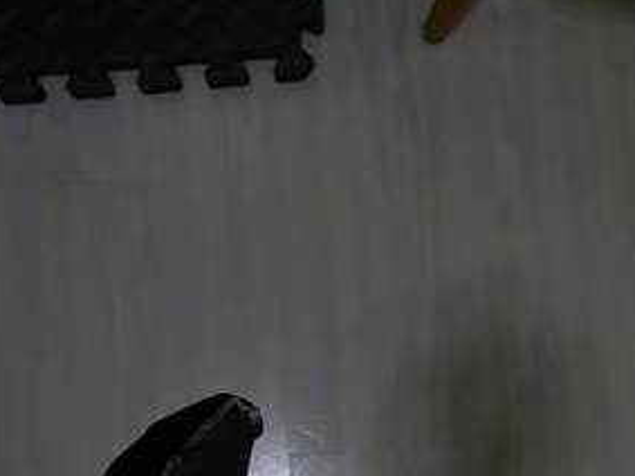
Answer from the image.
Camera-to-point column 622, row 117 range?
Answer: 755mm
Tell me the distance from the viewpoint to point column 436, row 369.
Answer: 715mm
distance camera point column 310, row 19
Answer: 770mm
How far apart, point to point, are point column 310, row 19 and point column 566, row 70?
Answer: 215mm
